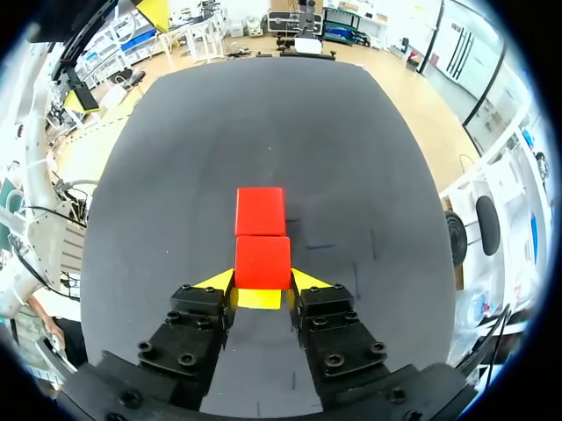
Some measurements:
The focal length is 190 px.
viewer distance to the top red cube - 11.1 centimeters
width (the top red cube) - 2.8 centimeters
